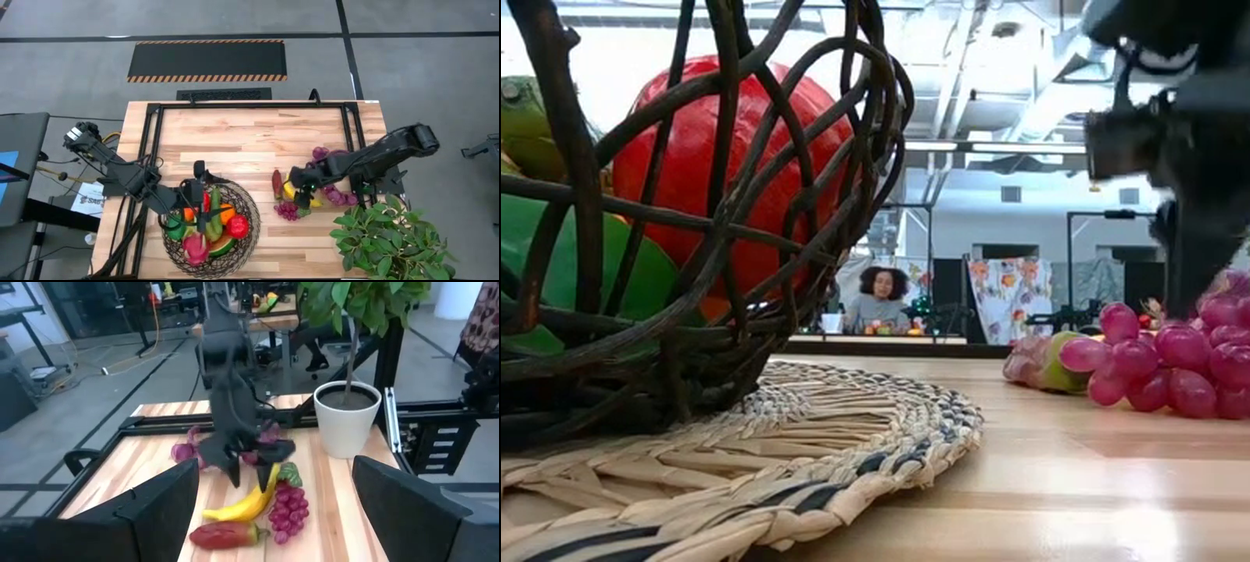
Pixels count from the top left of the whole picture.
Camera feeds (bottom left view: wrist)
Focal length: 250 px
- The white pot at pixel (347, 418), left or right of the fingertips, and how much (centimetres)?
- Right 17.5cm.
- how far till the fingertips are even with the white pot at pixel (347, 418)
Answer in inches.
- Approximately 14.5in.
